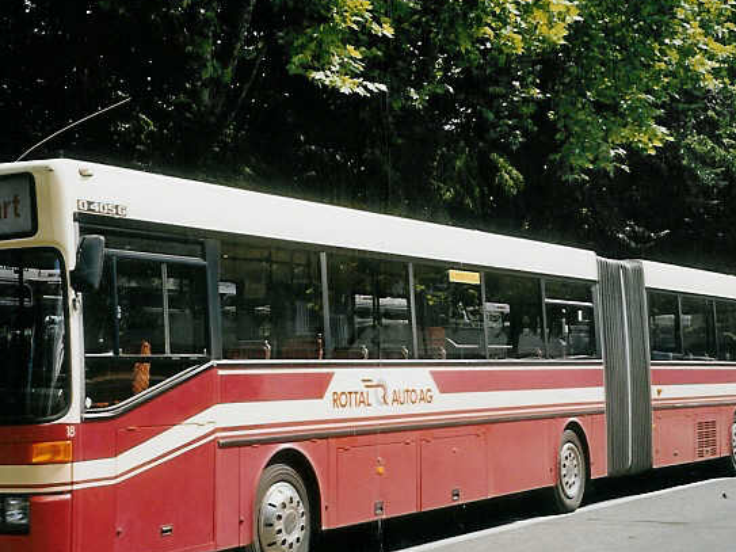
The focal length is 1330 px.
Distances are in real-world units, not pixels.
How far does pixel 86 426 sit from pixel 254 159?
1057 centimetres

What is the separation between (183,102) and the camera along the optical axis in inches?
656

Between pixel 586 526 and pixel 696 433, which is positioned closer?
pixel 586 526

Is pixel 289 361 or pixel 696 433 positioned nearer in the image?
pixel 289 361

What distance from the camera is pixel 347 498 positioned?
441 inches

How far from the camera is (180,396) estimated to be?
925 centimetres

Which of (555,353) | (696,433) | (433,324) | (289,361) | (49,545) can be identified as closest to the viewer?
(49,545)

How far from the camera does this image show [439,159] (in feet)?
68.1

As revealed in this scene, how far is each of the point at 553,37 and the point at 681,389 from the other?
5.42 metres

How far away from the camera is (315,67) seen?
588 inches

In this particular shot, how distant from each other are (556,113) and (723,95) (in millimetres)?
7764

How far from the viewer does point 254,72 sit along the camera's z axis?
56.1ft

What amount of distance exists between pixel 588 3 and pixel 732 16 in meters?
5.70

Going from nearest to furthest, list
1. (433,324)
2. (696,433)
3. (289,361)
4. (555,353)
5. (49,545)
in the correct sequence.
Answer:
(49,545) → (289,361) → (433,324) → (555,353) → (696,433)

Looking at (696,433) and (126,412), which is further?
(696,433)

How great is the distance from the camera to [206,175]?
16.6 m

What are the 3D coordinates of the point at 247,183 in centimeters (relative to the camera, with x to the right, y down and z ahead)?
(-162, -124, 1783)

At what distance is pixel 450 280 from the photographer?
13224mm

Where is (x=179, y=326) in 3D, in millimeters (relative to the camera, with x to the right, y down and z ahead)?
(-1323, 352, 9297)

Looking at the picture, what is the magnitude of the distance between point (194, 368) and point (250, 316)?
851 mm

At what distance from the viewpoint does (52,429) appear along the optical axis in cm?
805

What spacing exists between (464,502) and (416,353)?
178 centimetres

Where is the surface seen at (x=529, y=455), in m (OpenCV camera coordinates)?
(1.77, 1.97, 14.73)
